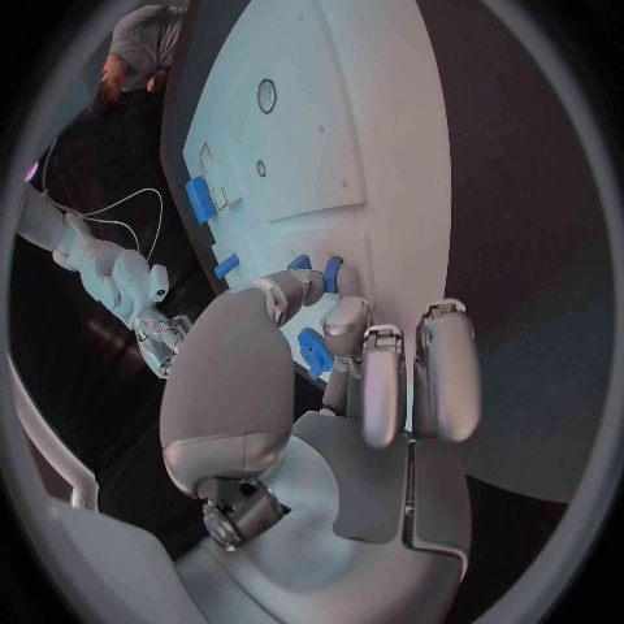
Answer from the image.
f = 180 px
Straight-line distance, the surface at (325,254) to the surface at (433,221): 82 mm.
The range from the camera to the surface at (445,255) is 89 mm.
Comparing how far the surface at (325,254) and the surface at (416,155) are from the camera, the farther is the surface at (325,254).
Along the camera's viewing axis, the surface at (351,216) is 113 mm out.
